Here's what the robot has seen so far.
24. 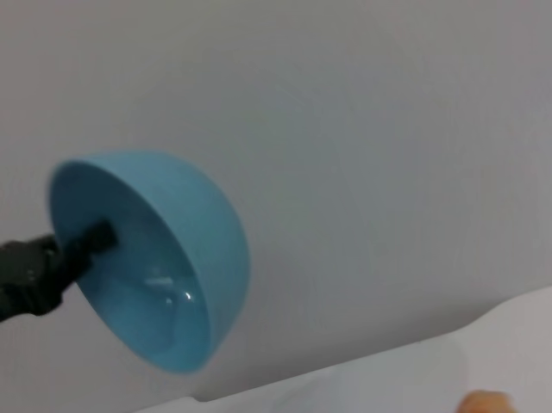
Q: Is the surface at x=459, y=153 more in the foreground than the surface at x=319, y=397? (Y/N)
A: Y.
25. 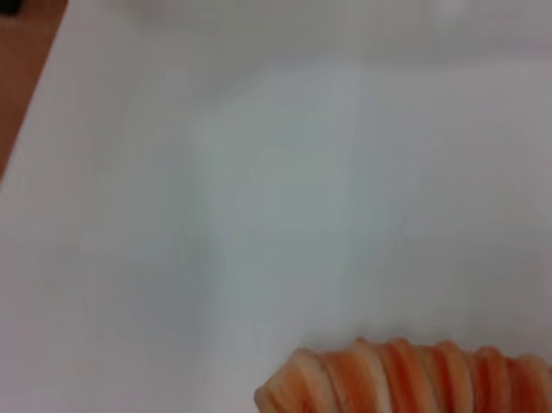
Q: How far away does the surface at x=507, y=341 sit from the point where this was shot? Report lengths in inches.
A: 8.6
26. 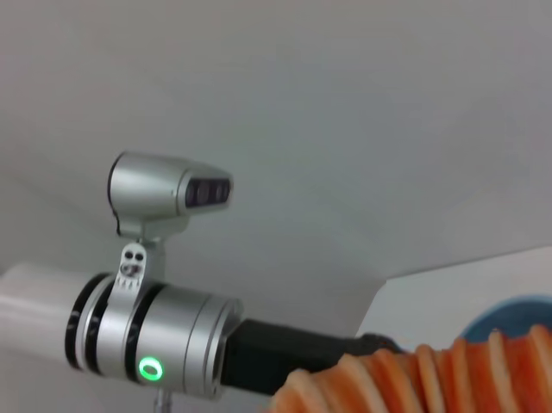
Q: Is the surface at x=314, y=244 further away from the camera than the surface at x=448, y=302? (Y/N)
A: Y.
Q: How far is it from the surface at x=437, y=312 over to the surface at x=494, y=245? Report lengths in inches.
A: 4.6
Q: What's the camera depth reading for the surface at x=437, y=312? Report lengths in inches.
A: 25.7
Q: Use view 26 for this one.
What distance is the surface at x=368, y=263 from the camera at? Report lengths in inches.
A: 30.1
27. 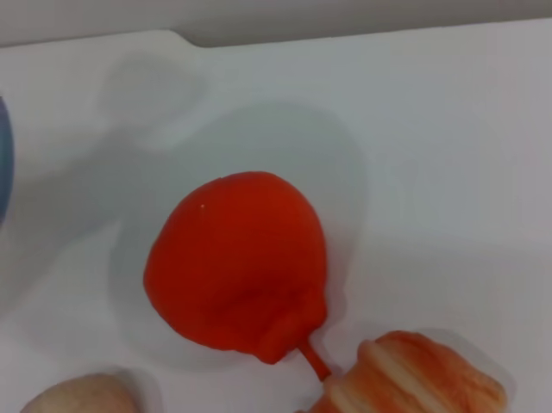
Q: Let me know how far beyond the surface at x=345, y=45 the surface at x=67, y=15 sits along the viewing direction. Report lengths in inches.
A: 4.5
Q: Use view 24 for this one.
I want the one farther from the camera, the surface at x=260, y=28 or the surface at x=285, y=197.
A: surface at x=285, y=197
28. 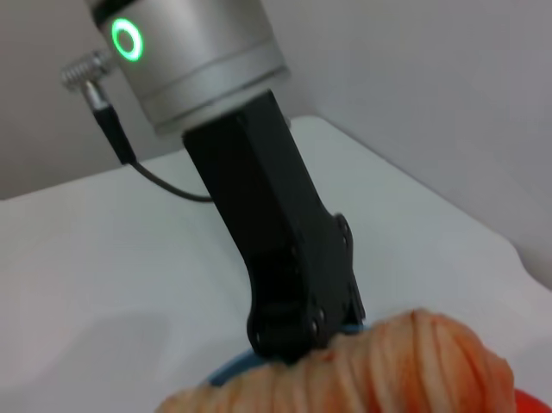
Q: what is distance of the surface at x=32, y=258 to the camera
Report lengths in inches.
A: 21.7
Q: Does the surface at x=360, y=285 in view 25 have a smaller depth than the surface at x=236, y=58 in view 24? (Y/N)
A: Y.
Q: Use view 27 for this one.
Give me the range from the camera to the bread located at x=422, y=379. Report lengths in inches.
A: 7.2
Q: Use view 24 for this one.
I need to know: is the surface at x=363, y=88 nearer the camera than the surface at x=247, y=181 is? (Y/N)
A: Y.
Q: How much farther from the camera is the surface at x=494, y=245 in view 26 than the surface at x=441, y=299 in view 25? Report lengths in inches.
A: 14.6
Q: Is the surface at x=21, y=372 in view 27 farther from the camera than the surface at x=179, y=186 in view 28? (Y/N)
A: N.
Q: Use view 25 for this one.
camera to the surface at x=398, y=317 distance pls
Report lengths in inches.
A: 8.6
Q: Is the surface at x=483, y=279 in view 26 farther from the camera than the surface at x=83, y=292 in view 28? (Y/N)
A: Y.
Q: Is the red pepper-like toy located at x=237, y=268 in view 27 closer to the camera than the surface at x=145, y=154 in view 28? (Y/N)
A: Y.
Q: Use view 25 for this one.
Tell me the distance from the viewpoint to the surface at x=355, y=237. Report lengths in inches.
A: 8.9
